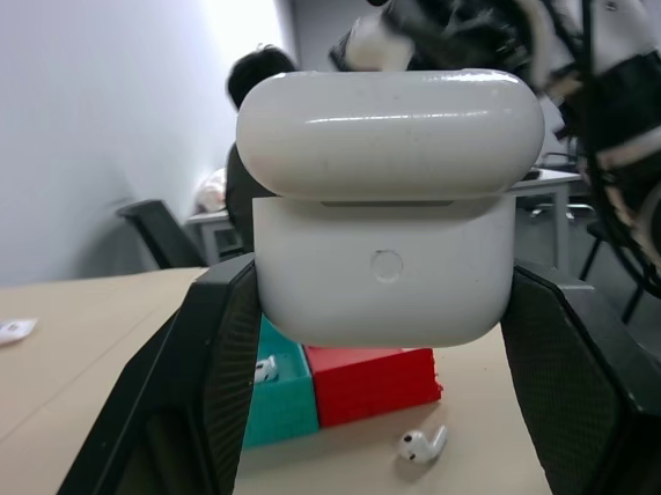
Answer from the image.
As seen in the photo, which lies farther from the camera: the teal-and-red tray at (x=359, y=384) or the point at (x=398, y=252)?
the teal-and-red tray at (x=359, y=384)
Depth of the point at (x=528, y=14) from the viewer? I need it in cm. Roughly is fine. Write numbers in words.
twenty centimetres
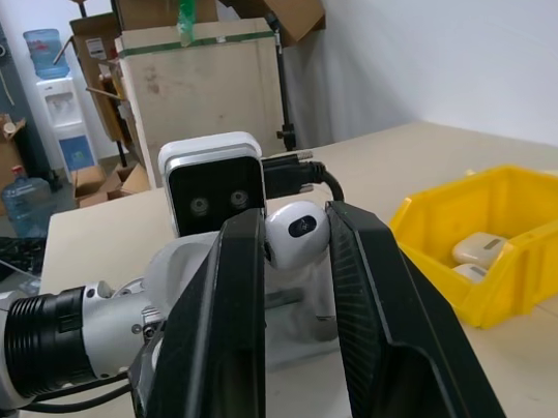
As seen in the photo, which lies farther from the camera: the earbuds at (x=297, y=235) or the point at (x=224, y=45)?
the point at (x=224, y=45)
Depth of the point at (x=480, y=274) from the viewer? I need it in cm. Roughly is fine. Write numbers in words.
thirty-six centimetres
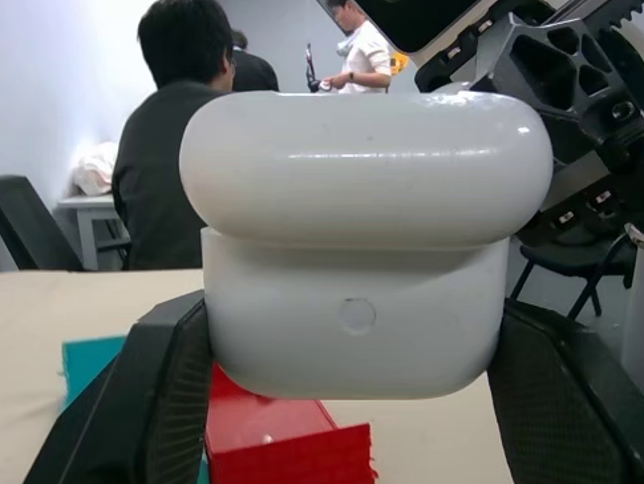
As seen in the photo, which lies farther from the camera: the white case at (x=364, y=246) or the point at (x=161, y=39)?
the point at (x=161, y=39)
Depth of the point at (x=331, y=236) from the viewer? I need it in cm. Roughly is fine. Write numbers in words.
eight centimetres
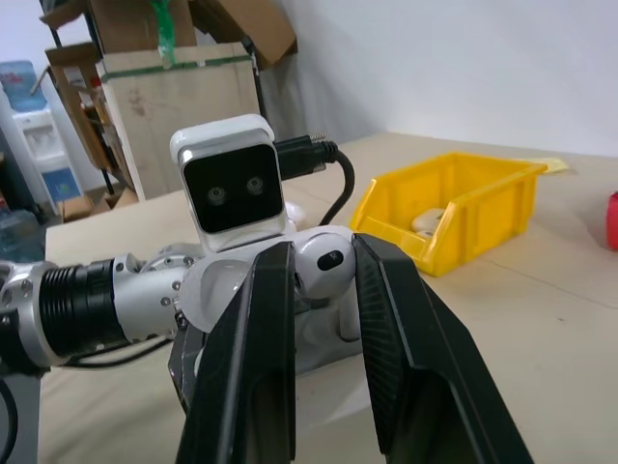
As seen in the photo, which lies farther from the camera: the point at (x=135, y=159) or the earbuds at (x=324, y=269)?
the point at (x=135, y=159)
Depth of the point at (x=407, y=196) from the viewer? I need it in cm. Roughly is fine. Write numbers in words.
forty-six centimetres
